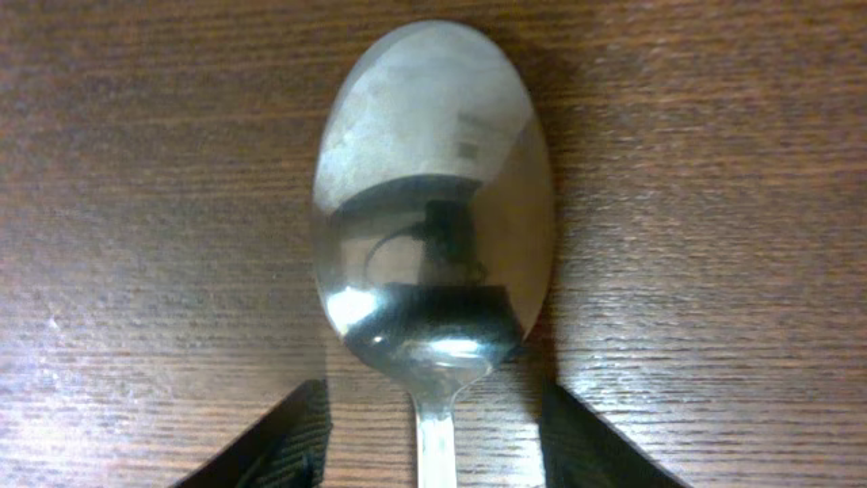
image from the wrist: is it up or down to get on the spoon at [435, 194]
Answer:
up
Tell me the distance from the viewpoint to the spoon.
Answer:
approximately 2.7in
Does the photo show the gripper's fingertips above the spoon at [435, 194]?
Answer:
no
